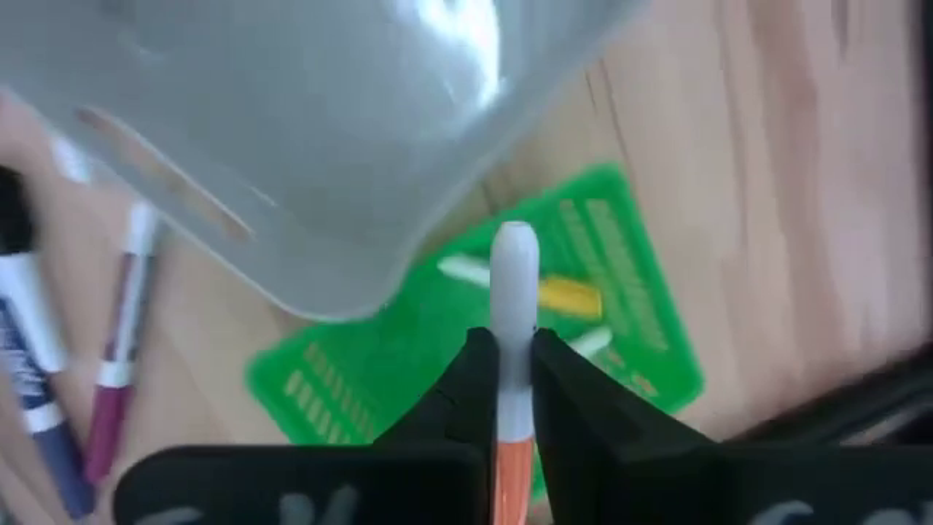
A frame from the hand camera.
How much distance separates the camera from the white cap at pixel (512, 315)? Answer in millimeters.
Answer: Depth: 97 mm.
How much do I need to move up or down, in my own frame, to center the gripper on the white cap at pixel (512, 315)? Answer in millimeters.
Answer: Offset is 12 mm up.
